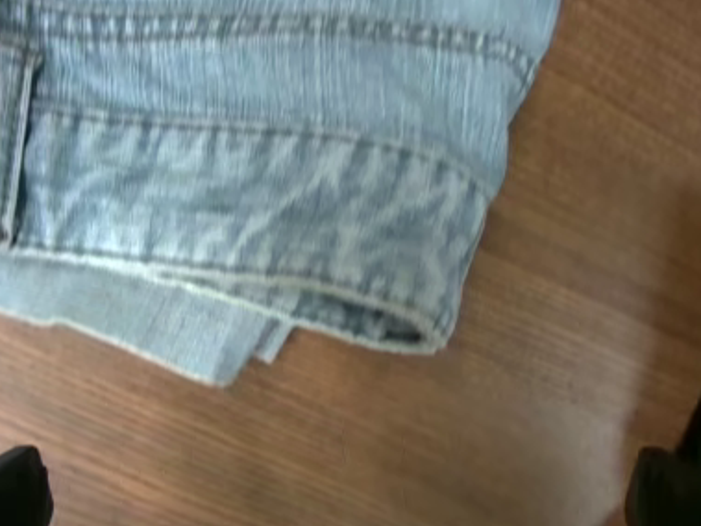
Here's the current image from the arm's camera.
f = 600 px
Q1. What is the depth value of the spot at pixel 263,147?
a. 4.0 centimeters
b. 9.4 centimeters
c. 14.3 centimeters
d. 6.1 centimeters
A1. c. 14.3 centimeters

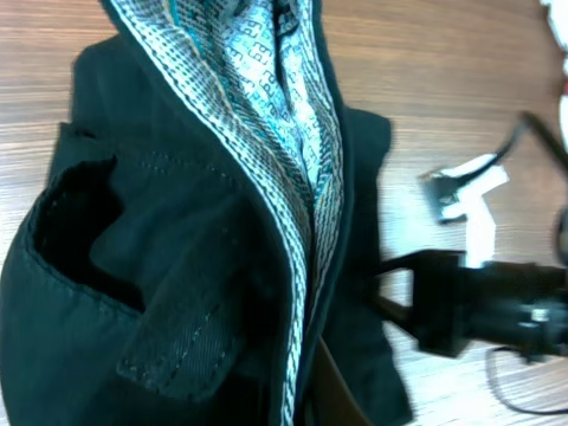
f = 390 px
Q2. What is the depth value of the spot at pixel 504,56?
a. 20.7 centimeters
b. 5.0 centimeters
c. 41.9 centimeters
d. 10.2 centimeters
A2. c. 41.9 centimeters

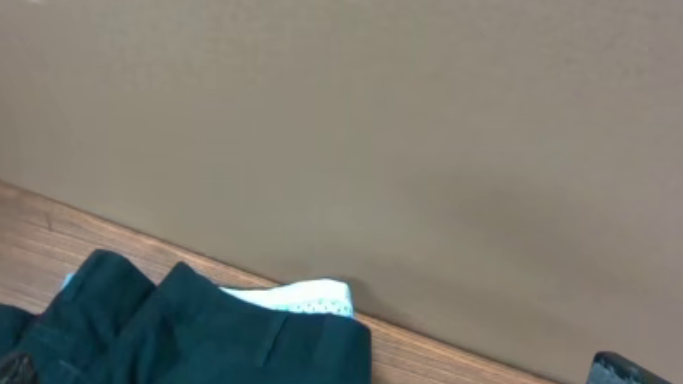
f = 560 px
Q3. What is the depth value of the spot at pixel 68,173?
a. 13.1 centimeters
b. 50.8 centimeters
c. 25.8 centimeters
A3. b. 50.8 centimeters

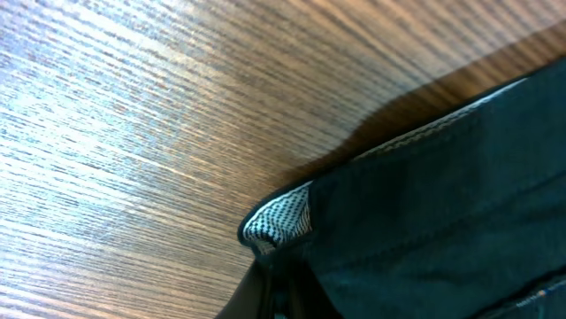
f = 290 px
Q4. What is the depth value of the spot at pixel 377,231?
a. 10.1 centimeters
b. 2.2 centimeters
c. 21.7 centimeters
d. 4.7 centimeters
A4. a. 10.1 centimeters

